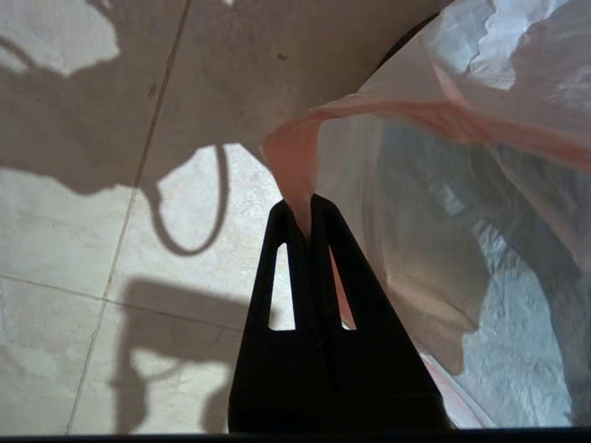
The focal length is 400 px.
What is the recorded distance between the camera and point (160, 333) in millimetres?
384

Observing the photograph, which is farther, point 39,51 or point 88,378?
point 88,378

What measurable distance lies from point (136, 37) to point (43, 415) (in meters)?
0.38

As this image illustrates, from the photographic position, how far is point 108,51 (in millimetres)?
284

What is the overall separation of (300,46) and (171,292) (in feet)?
0.80

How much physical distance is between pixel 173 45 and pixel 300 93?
0.341ft

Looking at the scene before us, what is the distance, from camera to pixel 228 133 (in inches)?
12.80

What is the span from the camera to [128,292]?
0.36 meters

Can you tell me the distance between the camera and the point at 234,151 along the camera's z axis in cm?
33.2

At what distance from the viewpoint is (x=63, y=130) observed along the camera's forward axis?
0.975 ft

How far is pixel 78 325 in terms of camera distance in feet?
1.19

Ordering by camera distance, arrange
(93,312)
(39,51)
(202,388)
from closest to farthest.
(39,51) < (93,312) < (202,388)

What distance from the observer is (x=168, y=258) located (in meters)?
0.35

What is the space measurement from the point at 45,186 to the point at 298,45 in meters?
0.23

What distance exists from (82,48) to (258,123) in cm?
14.0

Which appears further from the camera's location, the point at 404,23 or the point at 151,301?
the point at 151,301

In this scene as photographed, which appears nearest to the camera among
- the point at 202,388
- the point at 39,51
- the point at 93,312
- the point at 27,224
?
the point at 39,51

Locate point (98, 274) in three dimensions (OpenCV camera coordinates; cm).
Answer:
(-17.8, 4.7, 34.7)

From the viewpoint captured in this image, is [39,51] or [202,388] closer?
[39,51]

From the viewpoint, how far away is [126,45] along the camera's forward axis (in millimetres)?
286

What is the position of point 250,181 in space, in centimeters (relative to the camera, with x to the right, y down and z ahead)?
(-3.9, -3.5, 34.4)

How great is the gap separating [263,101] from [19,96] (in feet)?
0.60

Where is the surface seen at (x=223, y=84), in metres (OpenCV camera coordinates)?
(-0.057, -0.107, 0.310)
